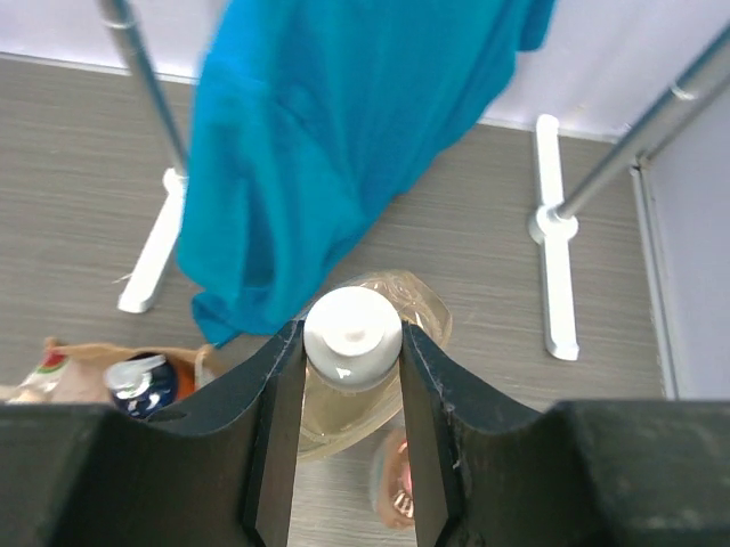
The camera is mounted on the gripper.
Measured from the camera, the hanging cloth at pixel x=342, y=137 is 10.6in away.
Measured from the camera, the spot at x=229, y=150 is 8.4in away.
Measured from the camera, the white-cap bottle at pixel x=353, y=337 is 4.9in away.
